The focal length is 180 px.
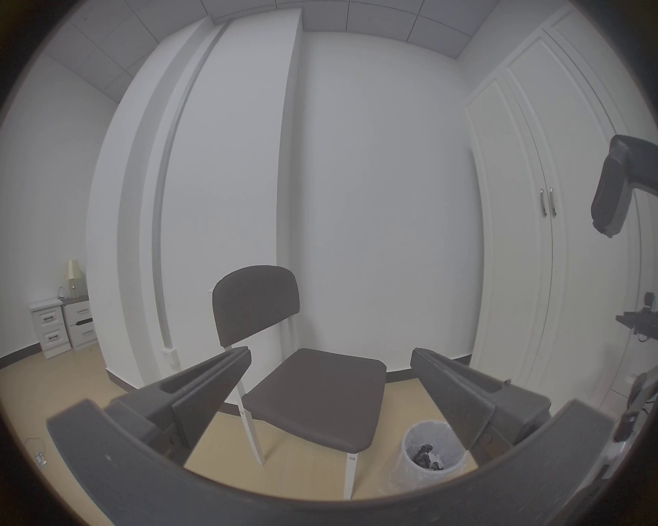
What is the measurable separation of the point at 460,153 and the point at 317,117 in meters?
0.989

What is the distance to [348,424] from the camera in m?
0.333

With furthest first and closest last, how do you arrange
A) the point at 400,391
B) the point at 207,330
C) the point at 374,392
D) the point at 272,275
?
the point at 400,391, the point at 207,330, the point at 272,275, the point at 374,392

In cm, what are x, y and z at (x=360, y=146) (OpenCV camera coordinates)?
(17.8, -69.0, 91.1)

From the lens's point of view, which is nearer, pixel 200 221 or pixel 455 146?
pixel 200 221

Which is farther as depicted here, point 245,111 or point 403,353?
point 403,353

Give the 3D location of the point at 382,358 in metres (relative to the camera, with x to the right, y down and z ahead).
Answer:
(0.329, 0.583, 0.991)

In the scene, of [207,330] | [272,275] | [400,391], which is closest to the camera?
[272,275]

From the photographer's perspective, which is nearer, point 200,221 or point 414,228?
point 200,221

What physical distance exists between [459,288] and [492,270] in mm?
288

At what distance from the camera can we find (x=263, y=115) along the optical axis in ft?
2.013

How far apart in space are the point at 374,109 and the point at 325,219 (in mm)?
820

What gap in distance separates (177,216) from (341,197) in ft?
2.709

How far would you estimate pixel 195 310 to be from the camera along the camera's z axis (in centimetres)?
66.5

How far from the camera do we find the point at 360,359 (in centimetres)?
62.6

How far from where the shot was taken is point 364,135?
0.906m

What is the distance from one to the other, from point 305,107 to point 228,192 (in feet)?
2.584

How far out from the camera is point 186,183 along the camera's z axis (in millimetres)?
622

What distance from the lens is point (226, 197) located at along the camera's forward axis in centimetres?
63.6

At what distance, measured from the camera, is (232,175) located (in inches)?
24.80

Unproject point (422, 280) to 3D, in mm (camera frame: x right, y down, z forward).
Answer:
(546, 97, 969)

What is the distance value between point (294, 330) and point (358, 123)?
1.204m

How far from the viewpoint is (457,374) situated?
54mm
